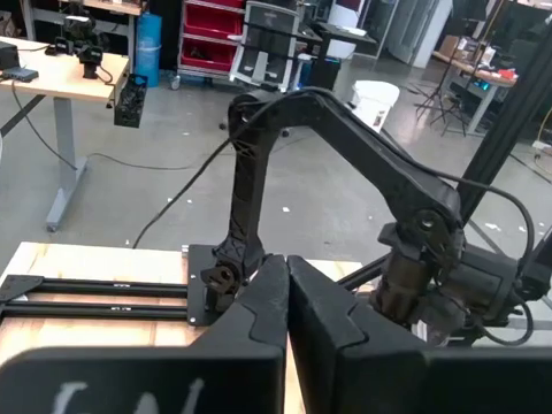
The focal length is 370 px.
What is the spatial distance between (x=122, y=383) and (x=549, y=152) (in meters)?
6.47

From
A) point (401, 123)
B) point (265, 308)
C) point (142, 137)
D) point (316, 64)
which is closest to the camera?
point (265, 308)

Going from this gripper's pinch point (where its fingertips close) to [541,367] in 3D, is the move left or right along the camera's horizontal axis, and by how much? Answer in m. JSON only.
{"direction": "right", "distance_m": 0.022}

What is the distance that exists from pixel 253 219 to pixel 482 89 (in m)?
5.50

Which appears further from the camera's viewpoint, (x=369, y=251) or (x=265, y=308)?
(x=369, y=251)

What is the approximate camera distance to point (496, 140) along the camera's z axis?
1.851 ft

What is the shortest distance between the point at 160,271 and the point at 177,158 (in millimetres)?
2282

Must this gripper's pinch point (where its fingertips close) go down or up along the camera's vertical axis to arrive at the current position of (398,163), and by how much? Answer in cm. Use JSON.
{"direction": "up", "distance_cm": 7.0}

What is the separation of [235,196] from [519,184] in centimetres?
439.0

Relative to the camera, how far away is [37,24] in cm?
337.0

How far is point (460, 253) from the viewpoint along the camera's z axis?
43.3 cm

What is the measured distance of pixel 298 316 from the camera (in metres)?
0.09

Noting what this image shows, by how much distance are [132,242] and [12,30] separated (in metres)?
2.94

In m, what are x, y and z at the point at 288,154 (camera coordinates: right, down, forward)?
(0.103, -0.472, 3.392)

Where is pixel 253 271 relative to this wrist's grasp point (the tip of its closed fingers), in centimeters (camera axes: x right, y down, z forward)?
(-4.2, 8.9, 51.5)

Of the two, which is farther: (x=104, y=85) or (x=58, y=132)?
(x=58, y=132)

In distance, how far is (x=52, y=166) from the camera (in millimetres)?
2421

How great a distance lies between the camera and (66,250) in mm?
739

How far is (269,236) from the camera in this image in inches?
92.14

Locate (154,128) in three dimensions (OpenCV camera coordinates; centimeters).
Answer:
(-107.4, -69.5, 323.3)

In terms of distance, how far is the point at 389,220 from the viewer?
2.84 meters

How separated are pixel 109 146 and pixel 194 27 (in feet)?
5.81

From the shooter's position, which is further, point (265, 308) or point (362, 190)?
point (362, 190)

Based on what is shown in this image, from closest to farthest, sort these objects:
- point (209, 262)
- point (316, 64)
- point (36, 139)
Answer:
point (209, 262) → point (36, 139) → point (316, 64)

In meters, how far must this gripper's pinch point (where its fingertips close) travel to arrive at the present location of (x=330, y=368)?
0.04

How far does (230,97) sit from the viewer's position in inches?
172.14

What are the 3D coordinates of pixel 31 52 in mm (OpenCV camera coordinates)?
(-1299, -822, 1893)
